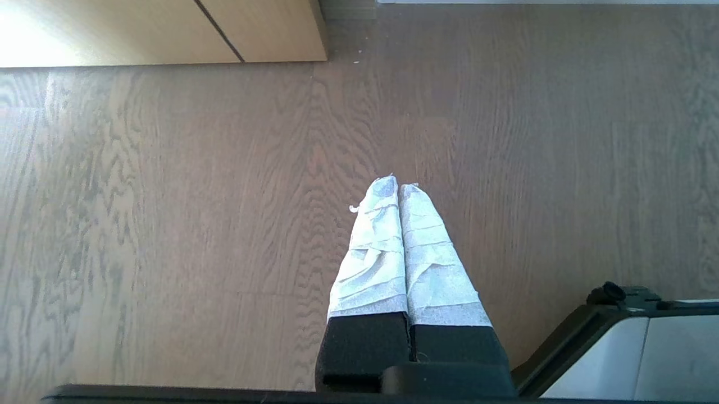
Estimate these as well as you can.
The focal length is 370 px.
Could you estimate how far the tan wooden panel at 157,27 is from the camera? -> 57.3 centimeters.
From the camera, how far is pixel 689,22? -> 65.4 centimeters.
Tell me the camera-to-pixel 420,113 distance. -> 65.8 centimeters.
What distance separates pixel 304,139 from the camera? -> 66.5 centimeters.
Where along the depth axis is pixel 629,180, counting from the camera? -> 62.5 centimeters.
